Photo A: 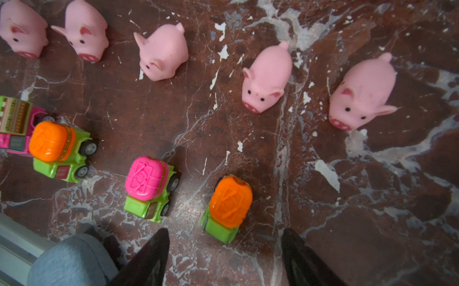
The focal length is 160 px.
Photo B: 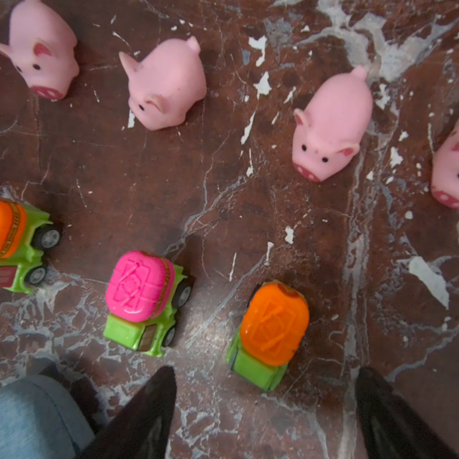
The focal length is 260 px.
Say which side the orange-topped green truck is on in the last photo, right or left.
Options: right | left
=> left
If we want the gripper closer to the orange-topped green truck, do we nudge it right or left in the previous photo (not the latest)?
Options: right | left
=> left
